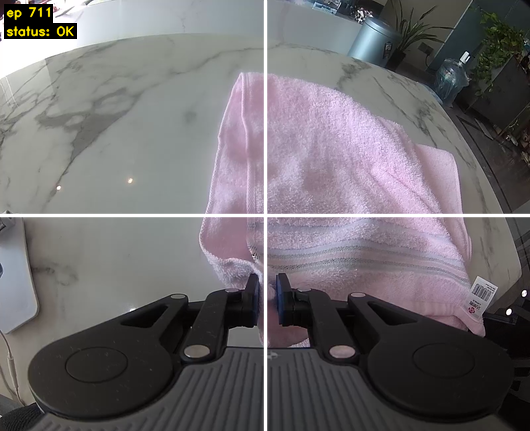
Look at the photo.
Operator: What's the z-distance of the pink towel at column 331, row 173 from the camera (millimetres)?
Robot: 235 millimetres
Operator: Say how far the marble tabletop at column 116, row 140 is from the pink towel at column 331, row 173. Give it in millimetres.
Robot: 233 millimetres
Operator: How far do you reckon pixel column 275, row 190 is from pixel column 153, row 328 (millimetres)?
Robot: 170 millimetres
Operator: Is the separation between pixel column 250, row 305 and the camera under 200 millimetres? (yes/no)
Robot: yes
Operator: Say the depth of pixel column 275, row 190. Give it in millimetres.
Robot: 220 millimetres
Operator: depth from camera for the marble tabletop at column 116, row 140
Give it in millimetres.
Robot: 223 millimetres
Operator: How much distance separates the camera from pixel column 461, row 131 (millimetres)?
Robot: 1501 millimetres
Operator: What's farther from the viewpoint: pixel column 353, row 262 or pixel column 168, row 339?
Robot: pixel column 353, row 262
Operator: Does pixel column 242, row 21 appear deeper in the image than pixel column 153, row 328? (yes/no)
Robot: yes
